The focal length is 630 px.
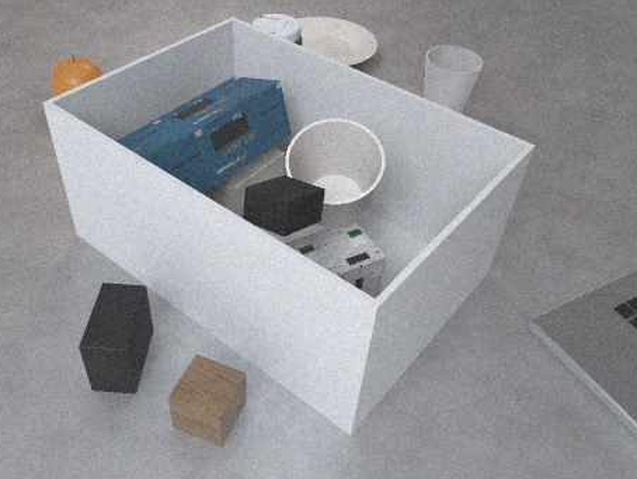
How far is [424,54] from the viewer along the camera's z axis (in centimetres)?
107.6

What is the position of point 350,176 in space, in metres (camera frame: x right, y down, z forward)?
(0.032, -0.065, 0.656)

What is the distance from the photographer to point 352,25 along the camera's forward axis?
43.17 inches

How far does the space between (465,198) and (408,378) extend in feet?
0.647

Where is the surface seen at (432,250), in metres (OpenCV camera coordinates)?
(0.086, 0.008, 0.480)

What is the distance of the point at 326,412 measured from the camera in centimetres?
55.7

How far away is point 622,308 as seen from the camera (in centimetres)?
66.7

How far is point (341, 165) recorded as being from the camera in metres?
0.647

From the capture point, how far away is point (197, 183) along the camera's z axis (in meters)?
0.632

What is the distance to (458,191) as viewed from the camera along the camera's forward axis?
2.190ft

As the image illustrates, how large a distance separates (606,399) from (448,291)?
0.174m

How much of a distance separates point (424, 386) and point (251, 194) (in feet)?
0.793

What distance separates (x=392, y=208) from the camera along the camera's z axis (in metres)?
0.740

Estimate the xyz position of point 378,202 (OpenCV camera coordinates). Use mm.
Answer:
(70, -43, 749)

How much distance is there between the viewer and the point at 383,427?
559 mm

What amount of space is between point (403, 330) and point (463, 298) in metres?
0.165
